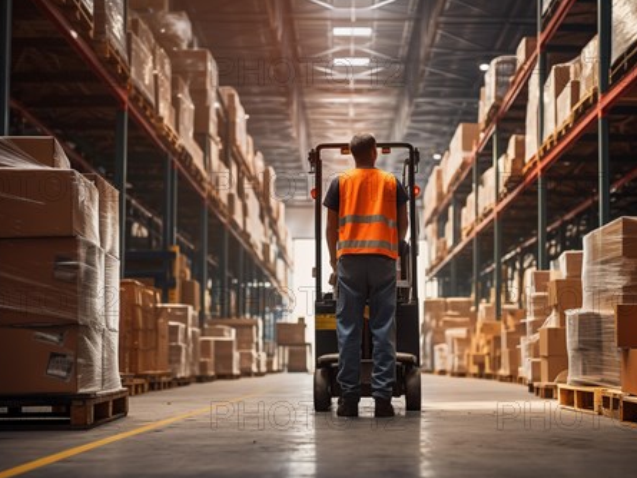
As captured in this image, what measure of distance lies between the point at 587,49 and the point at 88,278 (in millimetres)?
8993

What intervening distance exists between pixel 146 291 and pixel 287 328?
68.4 ft

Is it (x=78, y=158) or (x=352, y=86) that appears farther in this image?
(x=352, y=86)

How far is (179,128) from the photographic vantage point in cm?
1738

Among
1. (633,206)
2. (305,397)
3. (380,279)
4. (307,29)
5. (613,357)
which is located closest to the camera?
(380,279)

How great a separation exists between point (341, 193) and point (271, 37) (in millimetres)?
18723

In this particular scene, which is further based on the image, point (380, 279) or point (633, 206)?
point (633, 206)

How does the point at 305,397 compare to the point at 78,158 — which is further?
the point at 78,158

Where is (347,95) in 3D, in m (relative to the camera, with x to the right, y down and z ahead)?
(0.84, -4.22, 31.00)

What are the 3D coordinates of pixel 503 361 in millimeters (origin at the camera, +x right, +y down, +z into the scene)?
(3154, 2091, 18049)

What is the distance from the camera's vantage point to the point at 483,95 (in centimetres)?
2204

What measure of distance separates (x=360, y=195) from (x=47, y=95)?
8.55 m

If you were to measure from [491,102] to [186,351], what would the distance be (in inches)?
302

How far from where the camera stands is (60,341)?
607 centimetres

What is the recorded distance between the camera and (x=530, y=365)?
13.8 meters

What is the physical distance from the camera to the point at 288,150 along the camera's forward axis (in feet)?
121

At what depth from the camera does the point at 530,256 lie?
32.2m

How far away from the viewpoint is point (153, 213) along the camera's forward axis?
23805mm

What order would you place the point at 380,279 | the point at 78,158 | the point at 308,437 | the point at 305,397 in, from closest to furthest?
the point at 308,437 < the point at 380,279 < the point at 305,397 < the point at 78,158

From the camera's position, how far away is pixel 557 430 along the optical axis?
6.00 metres

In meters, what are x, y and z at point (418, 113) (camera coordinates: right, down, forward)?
(2.92, -3.65, 30.76)

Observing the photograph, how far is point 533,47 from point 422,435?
12990 mm

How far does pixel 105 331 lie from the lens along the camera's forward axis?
675cm
